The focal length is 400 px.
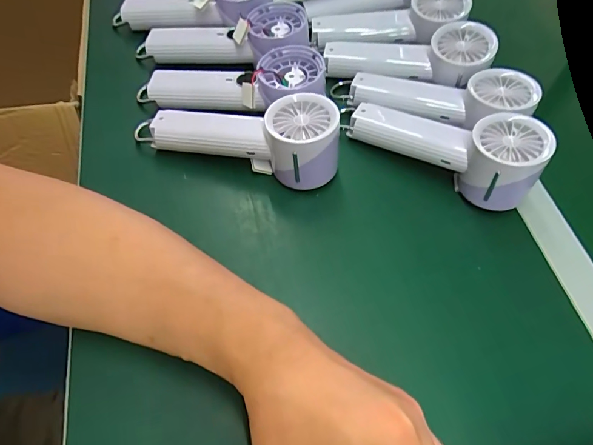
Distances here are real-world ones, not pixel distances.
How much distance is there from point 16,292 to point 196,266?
114 millimetres

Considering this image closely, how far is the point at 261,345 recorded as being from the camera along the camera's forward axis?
21.7cm

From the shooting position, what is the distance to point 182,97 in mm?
385

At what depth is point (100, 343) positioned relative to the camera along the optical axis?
28.2 centimetres

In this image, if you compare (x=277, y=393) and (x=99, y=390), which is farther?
(x=99, y=390)

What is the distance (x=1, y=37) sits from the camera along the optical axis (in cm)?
72.9

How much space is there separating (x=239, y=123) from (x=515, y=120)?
240 mm

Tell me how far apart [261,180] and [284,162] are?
4.4cm

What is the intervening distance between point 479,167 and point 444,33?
16.1 centimetres

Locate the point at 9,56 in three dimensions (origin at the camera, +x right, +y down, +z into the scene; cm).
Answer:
(-55.0, -31.8, 75.7)

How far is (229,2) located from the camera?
41.7 centimetres

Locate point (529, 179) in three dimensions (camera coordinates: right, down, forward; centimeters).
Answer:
(19.3, -3.5, 32.8)

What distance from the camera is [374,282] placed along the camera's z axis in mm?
360

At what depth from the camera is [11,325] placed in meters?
0.992

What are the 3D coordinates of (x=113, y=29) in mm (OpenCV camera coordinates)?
(-217, -229, 469)

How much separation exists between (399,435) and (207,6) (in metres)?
0.434

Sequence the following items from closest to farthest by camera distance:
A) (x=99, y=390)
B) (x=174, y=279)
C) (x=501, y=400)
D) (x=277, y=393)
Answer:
(x=277, y=393)
(x=174, y=279)
(x=99, y=390)
(x=501, y=400)

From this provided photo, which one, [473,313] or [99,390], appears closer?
[99,390]

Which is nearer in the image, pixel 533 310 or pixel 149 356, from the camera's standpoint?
pixel 149 356

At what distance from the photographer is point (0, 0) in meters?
0.675

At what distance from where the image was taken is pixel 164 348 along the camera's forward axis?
0.249 metres

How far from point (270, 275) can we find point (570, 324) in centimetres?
25.3

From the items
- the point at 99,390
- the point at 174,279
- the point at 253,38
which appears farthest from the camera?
the point at 253,38
